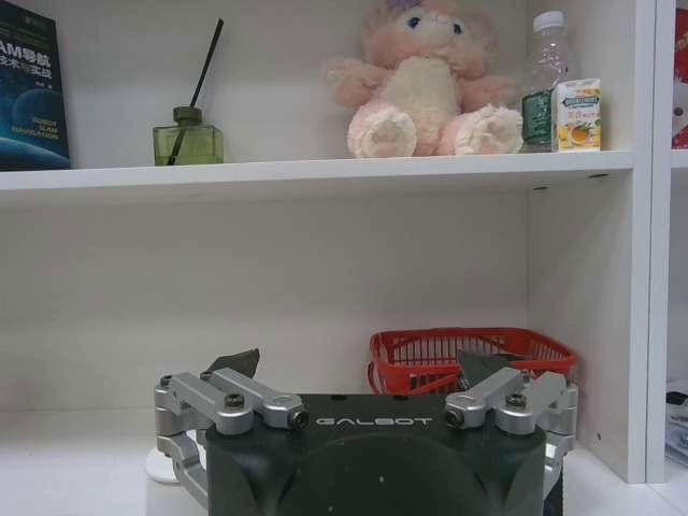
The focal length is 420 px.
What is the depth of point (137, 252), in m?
0.660
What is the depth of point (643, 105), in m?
0.409
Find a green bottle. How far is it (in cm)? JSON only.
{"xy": [191, 142], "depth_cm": 60.6}
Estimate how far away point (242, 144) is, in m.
0.648
